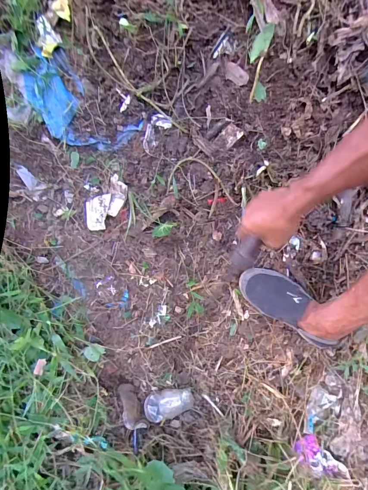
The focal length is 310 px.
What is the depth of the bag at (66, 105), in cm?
85.5
